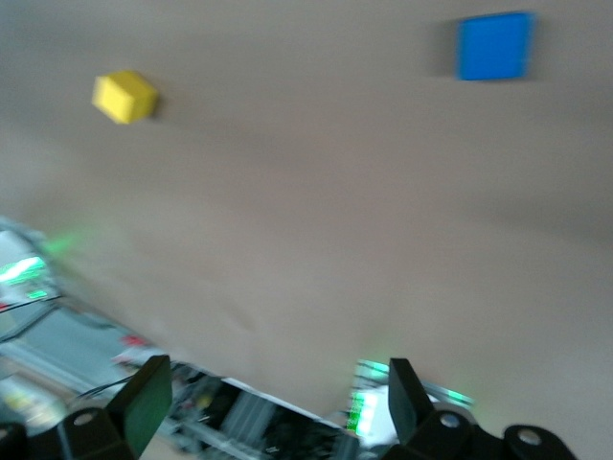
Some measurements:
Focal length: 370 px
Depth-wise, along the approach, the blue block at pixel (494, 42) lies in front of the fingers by 168 millimetres.
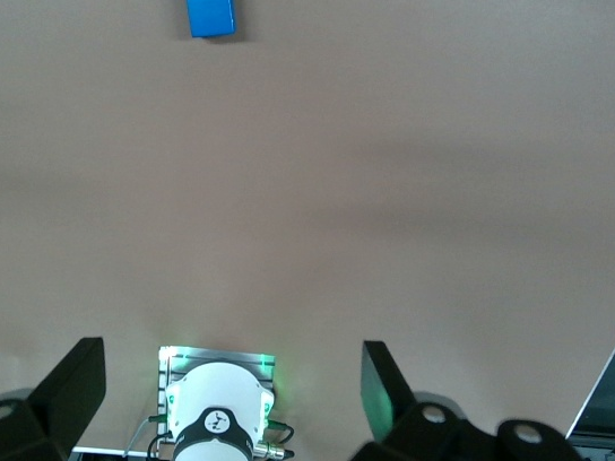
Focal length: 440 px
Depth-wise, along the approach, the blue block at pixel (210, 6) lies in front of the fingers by 356 millimetres.
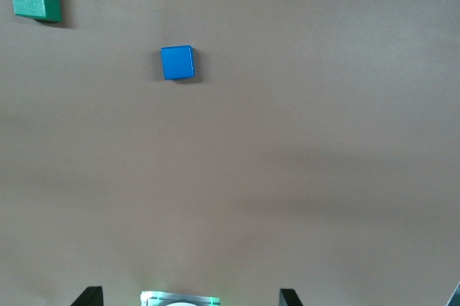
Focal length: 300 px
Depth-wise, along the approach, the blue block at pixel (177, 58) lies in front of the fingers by 354 millimetres.
